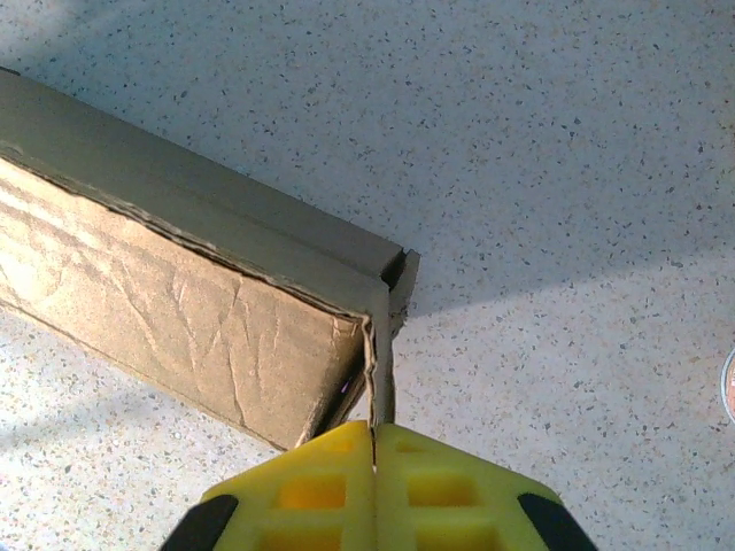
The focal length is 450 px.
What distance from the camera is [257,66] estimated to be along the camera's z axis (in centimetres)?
29.5

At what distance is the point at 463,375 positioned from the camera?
0.279m

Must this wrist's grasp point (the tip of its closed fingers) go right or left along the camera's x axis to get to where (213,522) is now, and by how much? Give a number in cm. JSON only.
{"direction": "left", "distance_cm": 2.2}

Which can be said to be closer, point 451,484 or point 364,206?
point 451,484

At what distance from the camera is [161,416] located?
11.30 inches

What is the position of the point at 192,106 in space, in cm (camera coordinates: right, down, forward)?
(-11.7, -11.5, 29.6)

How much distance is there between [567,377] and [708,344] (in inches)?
3.45

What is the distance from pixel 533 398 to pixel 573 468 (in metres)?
0.049

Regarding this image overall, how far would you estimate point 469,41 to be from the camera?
28.9 cm

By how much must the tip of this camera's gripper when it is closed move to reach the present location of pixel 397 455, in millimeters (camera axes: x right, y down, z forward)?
(3, -5, -17)

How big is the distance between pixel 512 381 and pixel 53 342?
29.8cm

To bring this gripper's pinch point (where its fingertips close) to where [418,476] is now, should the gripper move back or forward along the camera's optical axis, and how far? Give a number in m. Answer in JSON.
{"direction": "back", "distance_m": 0.022}

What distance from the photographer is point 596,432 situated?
274mm

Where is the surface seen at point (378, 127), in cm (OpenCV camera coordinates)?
(0.6, -9.8, 28.9)

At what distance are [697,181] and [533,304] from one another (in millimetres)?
129

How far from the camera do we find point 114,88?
0.299 meters

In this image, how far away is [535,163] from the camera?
0.929 feet

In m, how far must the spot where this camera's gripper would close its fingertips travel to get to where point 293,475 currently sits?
0.026

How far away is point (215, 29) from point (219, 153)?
0.085 meters

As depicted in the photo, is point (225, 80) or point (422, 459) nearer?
point (422, 459)

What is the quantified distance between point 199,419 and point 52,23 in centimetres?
28.6

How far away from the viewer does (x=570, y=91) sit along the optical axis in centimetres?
28.4

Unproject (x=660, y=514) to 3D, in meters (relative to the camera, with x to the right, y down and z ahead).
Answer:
(0.177, 0.143, 0.270)

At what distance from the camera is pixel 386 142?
0.947 feet

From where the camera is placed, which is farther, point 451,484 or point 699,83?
point 699,83
